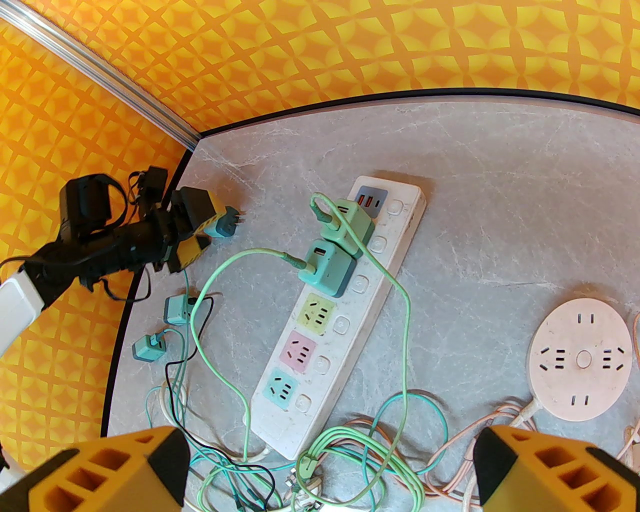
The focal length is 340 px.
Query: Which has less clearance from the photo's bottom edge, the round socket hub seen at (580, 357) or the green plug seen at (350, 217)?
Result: The round socket hub
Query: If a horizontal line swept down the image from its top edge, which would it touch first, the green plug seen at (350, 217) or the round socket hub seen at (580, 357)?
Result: The green plug
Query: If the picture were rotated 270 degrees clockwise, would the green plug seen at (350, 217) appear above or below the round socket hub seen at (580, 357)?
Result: Below
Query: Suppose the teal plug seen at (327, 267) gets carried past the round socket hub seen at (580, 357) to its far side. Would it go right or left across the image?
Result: Right
